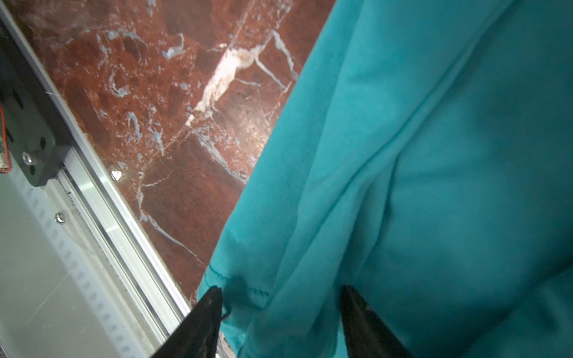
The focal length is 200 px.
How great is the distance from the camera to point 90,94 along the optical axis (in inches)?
5.28

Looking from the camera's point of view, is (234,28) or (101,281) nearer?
(234,28)

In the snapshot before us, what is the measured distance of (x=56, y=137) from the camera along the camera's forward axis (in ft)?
0.472

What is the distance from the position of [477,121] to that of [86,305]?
1.043ft

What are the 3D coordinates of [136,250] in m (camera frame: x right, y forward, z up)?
(-0.110, 0.153, -0.050)

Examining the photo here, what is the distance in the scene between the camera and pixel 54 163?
0.518 ft

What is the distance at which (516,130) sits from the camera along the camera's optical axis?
0.062 metres

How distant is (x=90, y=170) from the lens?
0.152 meters

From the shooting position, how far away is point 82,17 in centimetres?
12.2

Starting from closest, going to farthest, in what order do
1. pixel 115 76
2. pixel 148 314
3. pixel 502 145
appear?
1. pixel 502 145
2. pixel 115 76
3. pixel 148 314

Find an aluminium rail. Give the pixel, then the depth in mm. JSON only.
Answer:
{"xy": [102, 201], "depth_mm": 155}

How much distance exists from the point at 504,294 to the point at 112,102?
212mm

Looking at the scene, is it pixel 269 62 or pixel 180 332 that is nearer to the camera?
pixel 180 332

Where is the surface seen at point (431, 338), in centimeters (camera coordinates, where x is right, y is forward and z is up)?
(6.2, 8.2, -6.1)

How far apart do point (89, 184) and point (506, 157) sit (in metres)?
0.240

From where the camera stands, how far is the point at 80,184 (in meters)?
0.161

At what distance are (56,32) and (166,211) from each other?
134mm

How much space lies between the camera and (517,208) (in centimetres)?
6.5
